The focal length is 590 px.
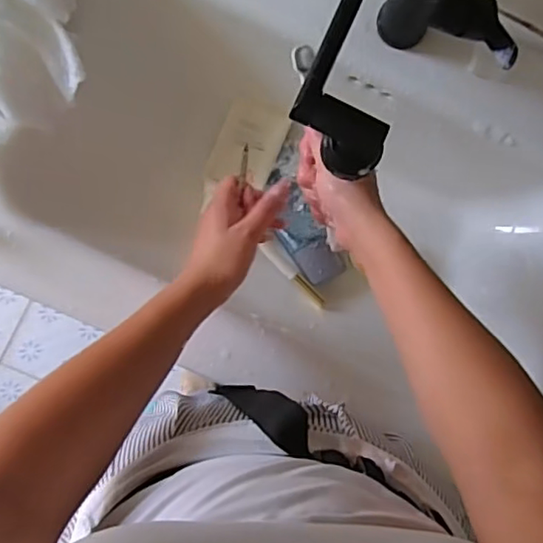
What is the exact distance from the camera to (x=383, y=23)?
611 millimetres

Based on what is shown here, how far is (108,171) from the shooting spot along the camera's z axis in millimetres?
671

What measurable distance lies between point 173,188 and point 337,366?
29.5 centimetres

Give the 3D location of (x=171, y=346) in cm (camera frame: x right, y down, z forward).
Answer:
(-7.6, 5.8, 45.9)

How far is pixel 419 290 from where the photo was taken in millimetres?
446

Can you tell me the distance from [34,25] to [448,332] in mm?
459

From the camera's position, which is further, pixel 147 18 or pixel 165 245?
pixel 165 245

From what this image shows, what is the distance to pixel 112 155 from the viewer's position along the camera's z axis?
2.198ft

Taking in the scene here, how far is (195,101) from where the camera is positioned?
0.700 metres

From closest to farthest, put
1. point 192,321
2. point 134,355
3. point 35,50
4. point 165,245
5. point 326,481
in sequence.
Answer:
point 326,481 → point 134,355 → point 192,321 → point 35,50 → point 165,245

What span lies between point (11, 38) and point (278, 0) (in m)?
0.280

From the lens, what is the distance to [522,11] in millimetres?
611

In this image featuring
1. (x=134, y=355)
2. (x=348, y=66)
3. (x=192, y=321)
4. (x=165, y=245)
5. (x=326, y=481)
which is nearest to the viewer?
(x=326, y=481)

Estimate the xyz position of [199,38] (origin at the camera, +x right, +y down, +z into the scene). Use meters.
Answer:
(-0.079, -0.259, 0.672)

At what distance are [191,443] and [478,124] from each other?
1.464ft

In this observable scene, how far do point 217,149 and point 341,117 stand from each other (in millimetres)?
315

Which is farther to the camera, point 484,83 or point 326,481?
point 484,83

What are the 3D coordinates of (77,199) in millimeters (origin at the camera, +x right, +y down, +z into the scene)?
(-206, -77, 652)

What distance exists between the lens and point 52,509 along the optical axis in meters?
0.339

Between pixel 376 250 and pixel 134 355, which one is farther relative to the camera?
pixel 376 250

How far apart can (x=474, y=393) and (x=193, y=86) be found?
18.93 inches

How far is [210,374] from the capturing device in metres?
0.585

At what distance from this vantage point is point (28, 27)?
0.565 m
